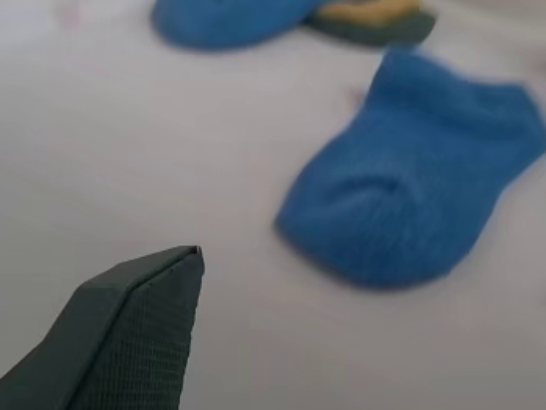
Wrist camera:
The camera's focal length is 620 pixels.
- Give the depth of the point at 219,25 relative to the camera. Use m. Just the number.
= 0.322
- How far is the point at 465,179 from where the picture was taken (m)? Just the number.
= 0.239
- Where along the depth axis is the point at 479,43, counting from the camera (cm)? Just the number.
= 35.7
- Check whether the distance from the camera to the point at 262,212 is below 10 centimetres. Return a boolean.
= false
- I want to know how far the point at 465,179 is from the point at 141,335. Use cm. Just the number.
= 18.8
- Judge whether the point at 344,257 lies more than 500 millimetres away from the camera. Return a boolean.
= false
